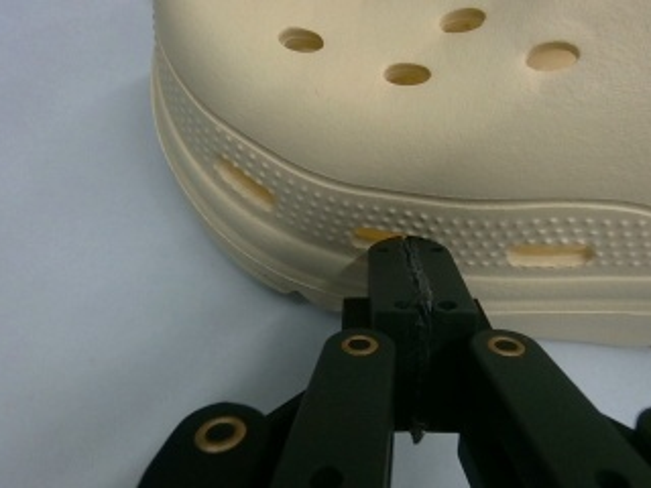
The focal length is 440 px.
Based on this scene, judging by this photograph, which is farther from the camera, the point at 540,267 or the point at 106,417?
the point at 106,417

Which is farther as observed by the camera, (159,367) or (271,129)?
(159,367)

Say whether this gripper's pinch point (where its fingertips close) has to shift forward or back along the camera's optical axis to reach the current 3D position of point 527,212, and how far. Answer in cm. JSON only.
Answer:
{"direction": "back", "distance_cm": 2.4}

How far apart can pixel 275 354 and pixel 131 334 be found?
46 mm

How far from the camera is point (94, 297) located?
150mm

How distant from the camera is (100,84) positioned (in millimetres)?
187

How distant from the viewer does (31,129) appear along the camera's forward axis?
17.9 centimetres

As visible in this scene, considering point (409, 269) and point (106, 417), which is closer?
point (409, 269)

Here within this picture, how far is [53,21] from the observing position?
203 millimetres

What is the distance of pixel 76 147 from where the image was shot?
17.5 cm

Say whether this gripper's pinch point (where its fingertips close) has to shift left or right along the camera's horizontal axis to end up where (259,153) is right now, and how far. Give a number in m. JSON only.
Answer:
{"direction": "left", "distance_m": 0.034}

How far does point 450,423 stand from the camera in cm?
8.0

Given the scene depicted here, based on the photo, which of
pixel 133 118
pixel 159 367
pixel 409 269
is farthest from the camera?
pixel 133 118

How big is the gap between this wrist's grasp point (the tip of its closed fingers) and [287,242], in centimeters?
3.1

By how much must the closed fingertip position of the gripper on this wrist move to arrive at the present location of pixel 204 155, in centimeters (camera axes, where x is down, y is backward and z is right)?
(-3.0, -0.2, -5.0)

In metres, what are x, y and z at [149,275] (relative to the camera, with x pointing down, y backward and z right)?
(0.010, -0.152, -0.058)

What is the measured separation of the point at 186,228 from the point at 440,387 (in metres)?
0.11

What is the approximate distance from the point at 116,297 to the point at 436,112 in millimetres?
117

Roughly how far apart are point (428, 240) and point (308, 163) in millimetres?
33

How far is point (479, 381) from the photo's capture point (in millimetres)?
68

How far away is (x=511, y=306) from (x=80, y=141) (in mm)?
165

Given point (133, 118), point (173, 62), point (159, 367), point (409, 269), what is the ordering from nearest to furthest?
point (409, 269), point (173, 62), point (159, 367), point (133, 118)

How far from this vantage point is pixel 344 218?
0.10 m

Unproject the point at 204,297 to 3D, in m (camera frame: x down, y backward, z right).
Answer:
(0.018, -0.149, -0.039)

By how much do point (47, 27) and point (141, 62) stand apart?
0.05 metres

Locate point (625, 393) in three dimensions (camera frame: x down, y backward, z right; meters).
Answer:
(0.043, -0.118, 0.086)

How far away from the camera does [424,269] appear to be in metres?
0.09
